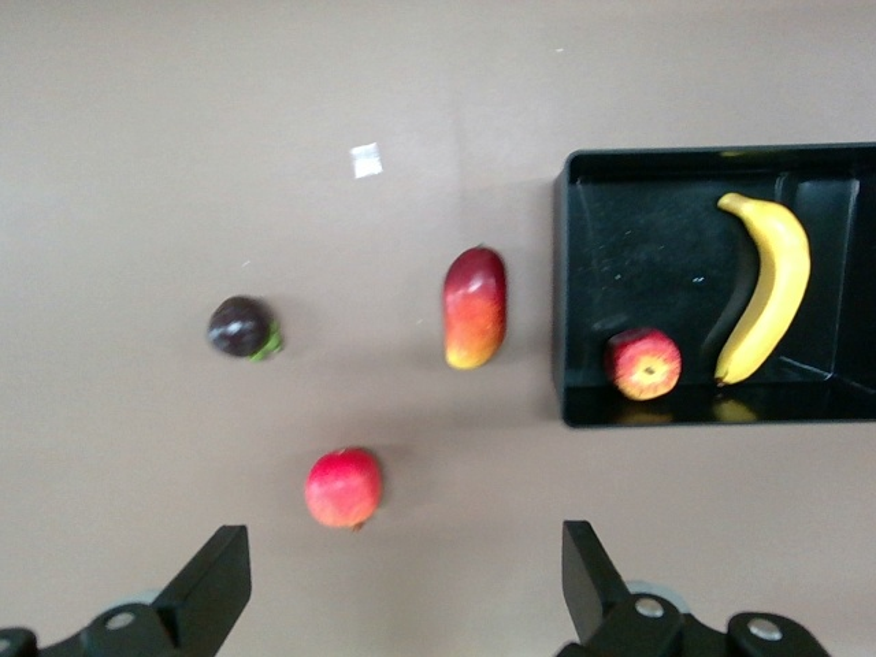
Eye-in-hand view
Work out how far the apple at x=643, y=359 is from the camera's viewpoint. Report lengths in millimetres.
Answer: 503 mm
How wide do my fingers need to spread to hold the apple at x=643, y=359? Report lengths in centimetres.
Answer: 7.0 cm
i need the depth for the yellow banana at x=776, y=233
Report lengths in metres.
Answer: 0.493 m
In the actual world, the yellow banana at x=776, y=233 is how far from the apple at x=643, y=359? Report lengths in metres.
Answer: 0.170 m
